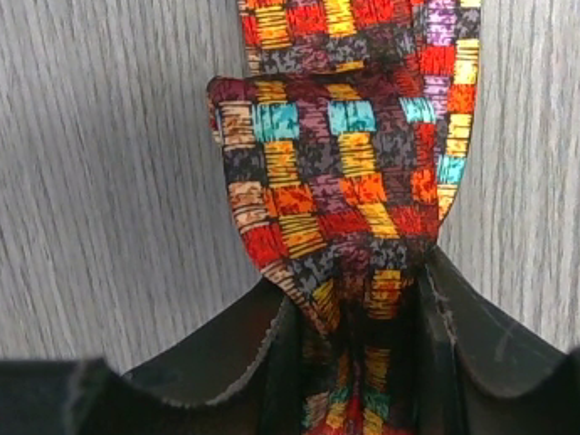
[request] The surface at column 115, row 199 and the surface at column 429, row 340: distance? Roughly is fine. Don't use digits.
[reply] Eight centimetres.
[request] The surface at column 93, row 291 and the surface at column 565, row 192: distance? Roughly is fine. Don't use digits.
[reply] Eleven centimetres.
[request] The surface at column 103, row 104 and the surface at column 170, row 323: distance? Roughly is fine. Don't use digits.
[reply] Five centimetres.
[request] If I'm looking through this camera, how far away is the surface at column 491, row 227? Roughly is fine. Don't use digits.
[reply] Fifteen centimetres.
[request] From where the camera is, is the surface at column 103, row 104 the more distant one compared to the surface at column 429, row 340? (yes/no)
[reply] Yes.
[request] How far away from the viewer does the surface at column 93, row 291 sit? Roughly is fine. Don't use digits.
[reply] Sixteen centimetres.
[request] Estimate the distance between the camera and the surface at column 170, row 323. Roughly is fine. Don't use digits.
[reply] Sixteen centimetres.
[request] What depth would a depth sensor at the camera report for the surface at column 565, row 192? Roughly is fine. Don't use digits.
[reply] Fifteen centimetres.
